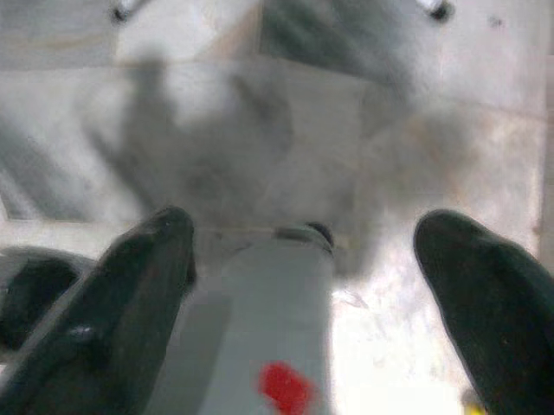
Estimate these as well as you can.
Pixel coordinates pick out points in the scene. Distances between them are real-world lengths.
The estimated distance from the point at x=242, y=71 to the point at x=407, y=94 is 292 millimeters.
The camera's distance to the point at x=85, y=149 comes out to 679 millimeters.
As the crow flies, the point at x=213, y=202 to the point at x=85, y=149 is 281 millimeters.
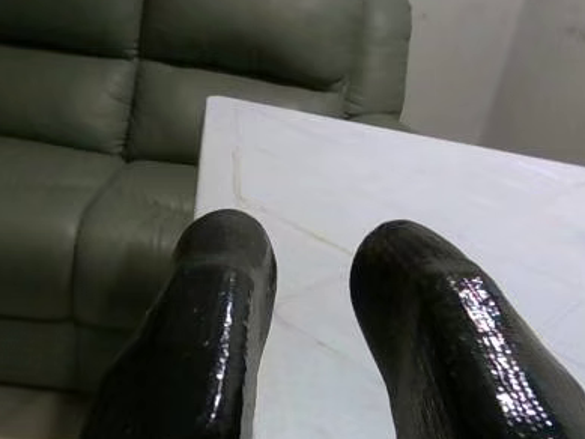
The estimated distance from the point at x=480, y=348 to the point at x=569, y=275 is 485 millimeters.
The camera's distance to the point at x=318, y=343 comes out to 344 millimeters.
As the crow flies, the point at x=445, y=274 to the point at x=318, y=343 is 273 millimeters.
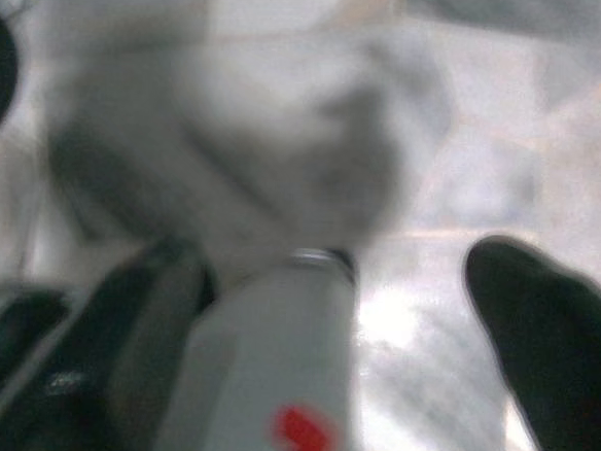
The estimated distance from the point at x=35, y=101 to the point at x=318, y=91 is 475 millimeters.
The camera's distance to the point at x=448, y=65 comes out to 583 millimeters.
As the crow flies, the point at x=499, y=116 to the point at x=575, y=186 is 138 millimeters.
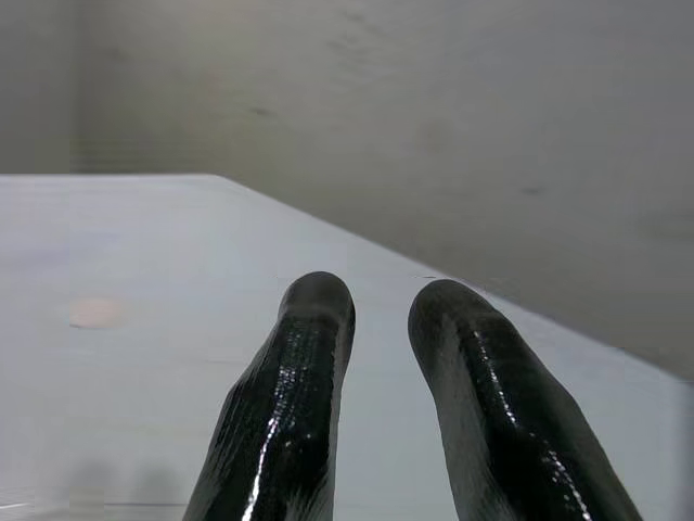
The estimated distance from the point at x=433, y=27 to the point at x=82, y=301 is 696 millimeters.
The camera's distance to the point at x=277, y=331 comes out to 74 millimeters.
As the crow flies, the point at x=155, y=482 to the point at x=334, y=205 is 705 millimeters.
